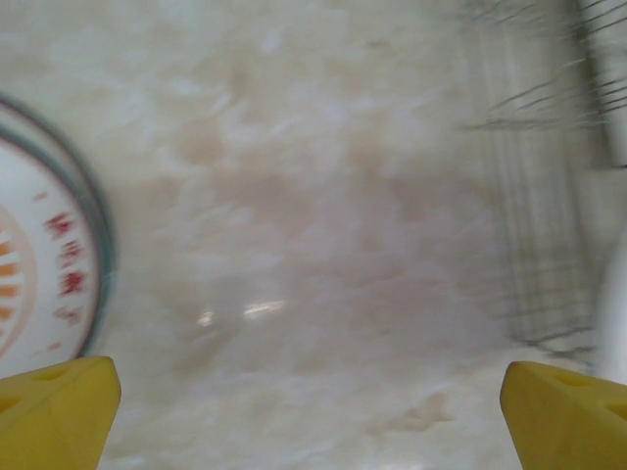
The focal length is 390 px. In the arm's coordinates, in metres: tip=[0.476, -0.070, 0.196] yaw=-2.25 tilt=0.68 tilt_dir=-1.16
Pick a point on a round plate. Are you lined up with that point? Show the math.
Round plate: pixel (55, 244)
Where the gripper would land if lowered vertically: (217, 321)
Gap right in the picture ≈ -0.093 m
Gap up in the picture ≈ 0.045 m
Picture right, in the arm's axes = (cos(yaw), sin(yaw)) = (cos(-2.25), sin(-2.25)) = (-0.628, -0.778)
Picture up, in the arm's axes = (-sin(yaw), cos(yaw)) = (0.778, -0.628)
Move = gap right × picture right + gap up × picture up = -0.093 × (-0.628, -0.778) + 0.045 × (0.778, -0.628) = (0.093, 0.044) m
New position = tip + move = (0.476, -0.070) + (0.093, 0.044) = (0.569, -0.026) m
Length of the move = √(0.093² + 0.044²) = 0.103 m
Lined up (within 0.02 m)? 0.103 ≥ 0.02, so no
